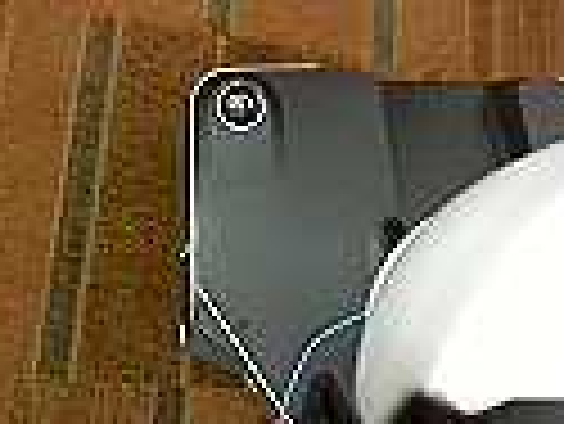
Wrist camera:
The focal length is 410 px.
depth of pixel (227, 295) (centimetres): 41.7
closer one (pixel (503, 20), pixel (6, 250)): pixel (6, 250)
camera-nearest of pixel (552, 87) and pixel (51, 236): pixel (552, 87)
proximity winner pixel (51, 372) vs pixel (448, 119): pixel (448, 119)
